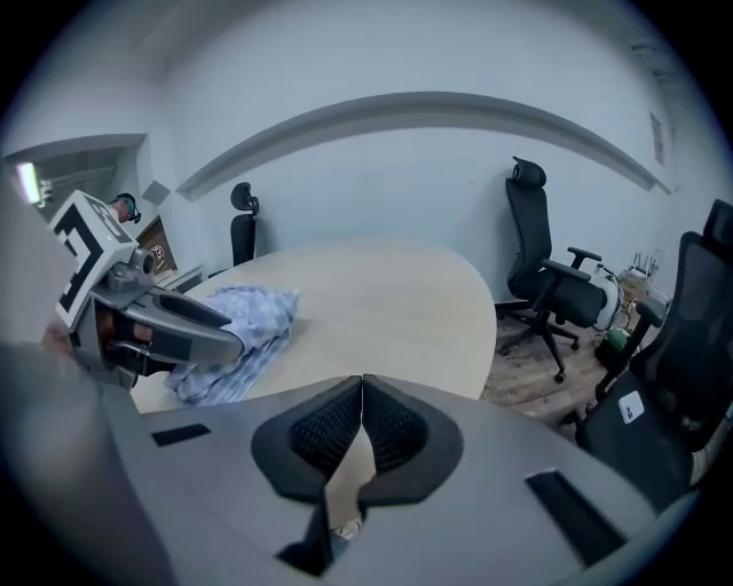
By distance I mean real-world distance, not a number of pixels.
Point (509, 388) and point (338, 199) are 150 centimeters apart.
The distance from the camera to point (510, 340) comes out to 96 centimeters.
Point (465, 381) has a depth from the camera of 13 centimeters.
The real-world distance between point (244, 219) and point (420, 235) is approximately 106 centimeters.
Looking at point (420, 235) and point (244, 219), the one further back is point (420, 235).
